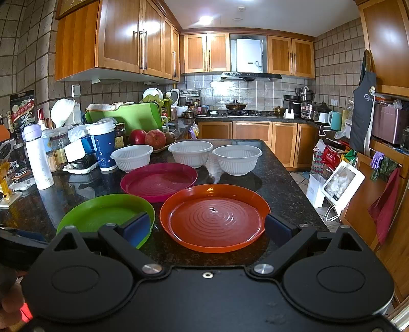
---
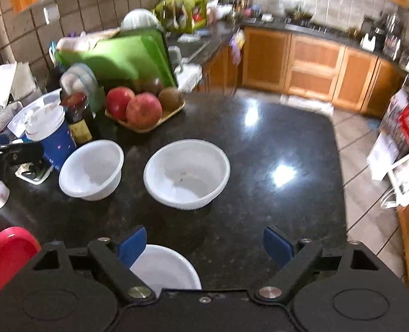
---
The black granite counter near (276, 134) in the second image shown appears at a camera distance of 0.46 m.
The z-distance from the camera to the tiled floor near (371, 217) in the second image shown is 1.31 m.
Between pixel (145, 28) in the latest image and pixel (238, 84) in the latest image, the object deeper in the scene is pixel (238, 84) in the latest image.
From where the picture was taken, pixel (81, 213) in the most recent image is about 0.35 m away.
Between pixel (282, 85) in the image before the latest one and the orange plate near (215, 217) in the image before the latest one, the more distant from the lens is pixel (282, 85) in the image before the latest one.
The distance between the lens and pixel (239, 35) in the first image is 2.39 m.
